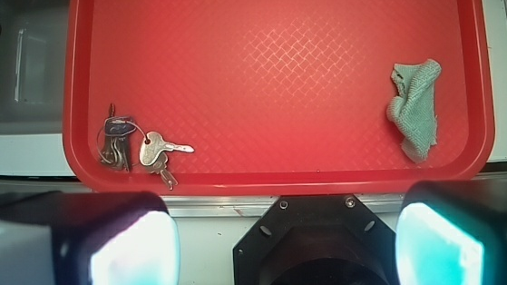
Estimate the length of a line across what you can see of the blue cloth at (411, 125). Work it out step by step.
True span ≈ 9.6 cm
Opposite edges: (409, 158), (415, 64)
Span in pixels = √((415 - 409)² + (158 - 64)²) = 94 px
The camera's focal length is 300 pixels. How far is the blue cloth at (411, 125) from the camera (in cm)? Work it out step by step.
Distance = focal length · true span / span in pixels = 300 · 9.6 / 94 = 30.6 cm
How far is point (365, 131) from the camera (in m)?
0.31
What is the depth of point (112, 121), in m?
0.31
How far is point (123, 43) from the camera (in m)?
0.32
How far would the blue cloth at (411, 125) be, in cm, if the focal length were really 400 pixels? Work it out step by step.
Distance = focal length · true span / span in pixels = 400 · 9.6 / 94 = 40.9 cm
